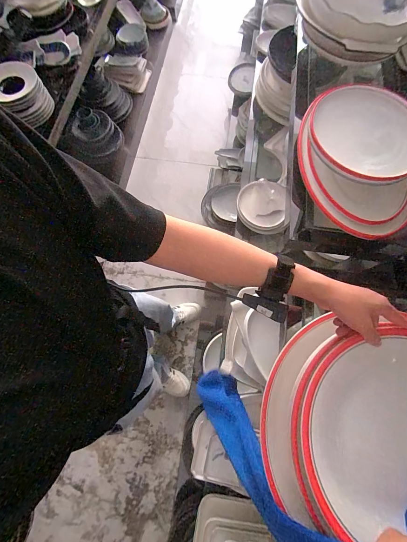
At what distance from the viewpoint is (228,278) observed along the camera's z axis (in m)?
0.385

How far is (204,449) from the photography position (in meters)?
0.711

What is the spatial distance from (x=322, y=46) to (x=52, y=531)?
2.049 m

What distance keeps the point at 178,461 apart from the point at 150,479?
154 mm

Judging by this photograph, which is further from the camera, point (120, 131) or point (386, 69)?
point (120, 131)

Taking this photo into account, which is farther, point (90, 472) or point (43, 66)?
point (90, 472)

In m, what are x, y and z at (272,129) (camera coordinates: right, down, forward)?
(0.386, -0.795, 1.411)

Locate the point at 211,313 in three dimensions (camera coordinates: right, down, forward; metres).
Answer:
(0.049, 0.231, 1.477)

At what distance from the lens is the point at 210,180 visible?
64.01 inches

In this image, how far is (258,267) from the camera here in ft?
1.219

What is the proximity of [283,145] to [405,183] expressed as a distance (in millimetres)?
663

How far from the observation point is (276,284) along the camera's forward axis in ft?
1.253

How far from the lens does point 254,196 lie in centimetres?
94.6

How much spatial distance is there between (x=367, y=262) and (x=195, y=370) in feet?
3.498

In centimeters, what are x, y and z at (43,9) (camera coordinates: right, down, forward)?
(-79.9, -130.5, 124.8)

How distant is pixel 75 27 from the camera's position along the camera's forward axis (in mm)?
1328

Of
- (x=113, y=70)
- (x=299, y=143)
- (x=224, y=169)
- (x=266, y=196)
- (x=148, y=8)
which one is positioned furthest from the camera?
(x=148, y=8)

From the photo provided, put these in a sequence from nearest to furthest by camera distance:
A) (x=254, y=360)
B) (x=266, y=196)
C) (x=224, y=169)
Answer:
(x=254, y=360) < (x=266, y=196) < (x=224, y=169)

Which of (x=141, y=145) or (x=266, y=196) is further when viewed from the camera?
(x=141, y=145)

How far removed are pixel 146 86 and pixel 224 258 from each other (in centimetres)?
212.5

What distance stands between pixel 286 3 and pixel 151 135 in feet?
3.735

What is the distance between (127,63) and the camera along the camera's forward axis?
1768 mm

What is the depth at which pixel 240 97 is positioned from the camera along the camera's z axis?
189.7cm
